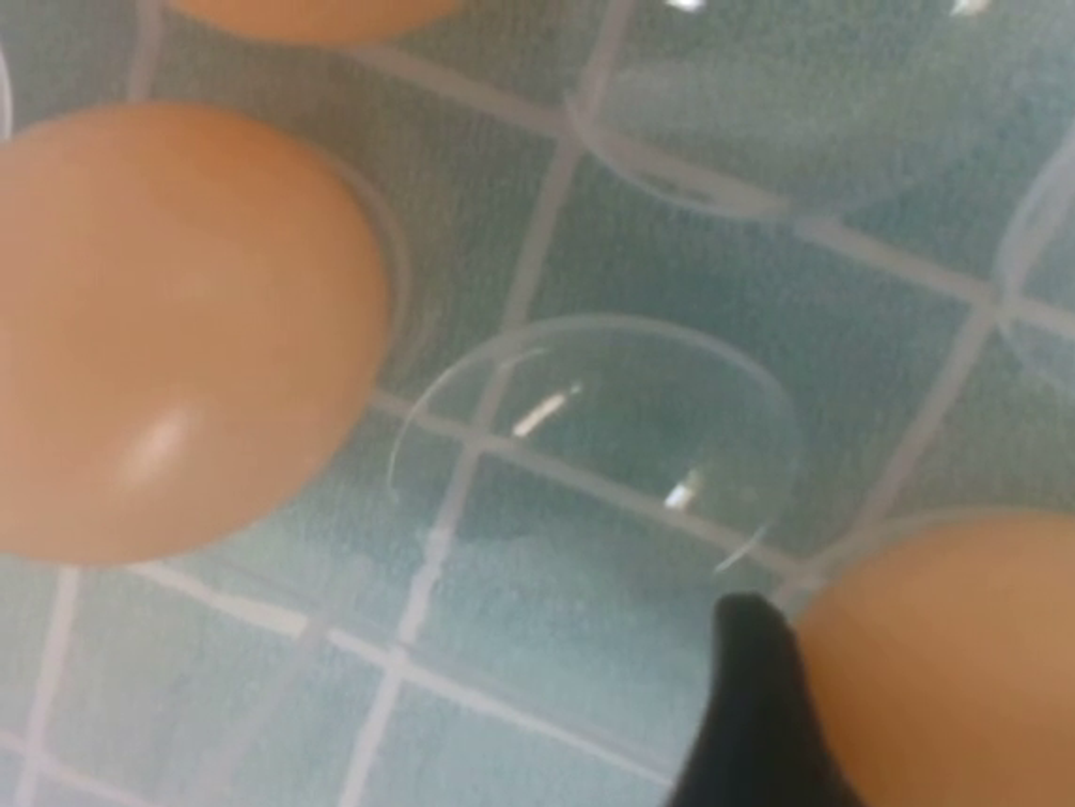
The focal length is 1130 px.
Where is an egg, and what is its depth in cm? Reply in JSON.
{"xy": [194, 305], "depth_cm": 10.2}
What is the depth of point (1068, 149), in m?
0.114
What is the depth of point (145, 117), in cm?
10.7
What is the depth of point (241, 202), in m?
0.104
